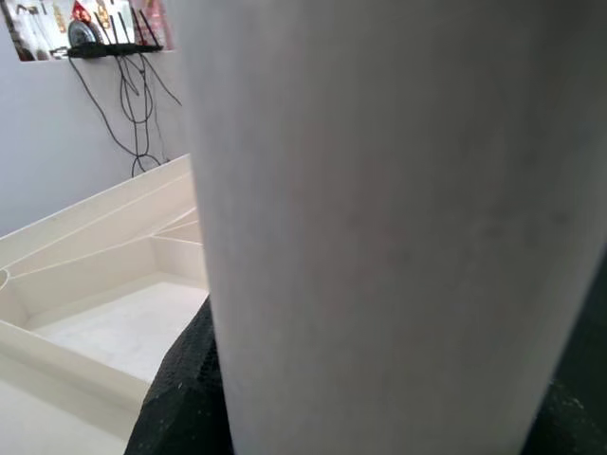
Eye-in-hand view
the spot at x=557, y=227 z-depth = 48 millimetres
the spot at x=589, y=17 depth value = 38 millimetres
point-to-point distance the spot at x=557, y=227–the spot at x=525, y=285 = 8 millimetres
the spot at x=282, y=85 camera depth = 43 millimetres
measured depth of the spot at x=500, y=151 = 43 millimetres
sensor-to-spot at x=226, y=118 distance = 47 millimetres
